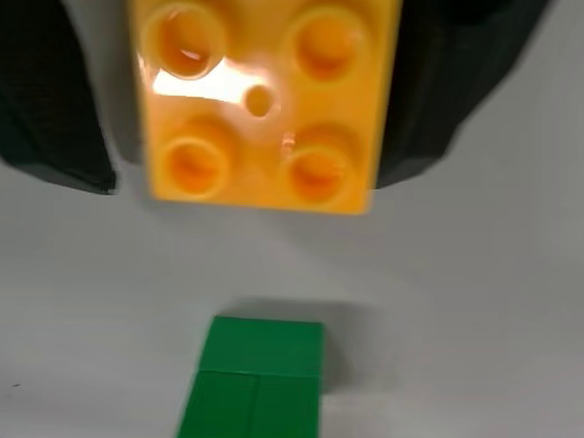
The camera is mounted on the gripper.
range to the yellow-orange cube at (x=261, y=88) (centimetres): 6.8
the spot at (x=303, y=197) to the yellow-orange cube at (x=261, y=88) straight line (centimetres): 1.9
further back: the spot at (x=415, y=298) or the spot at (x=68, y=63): spot at (x=415, y=298)
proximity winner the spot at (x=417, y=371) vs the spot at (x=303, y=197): spot at (x=303, y=197)
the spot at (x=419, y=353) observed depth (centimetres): 12.4
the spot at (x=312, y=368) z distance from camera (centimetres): 11.2
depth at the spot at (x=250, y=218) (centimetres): 10.5
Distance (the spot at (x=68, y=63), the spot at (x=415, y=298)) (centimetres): 9.0
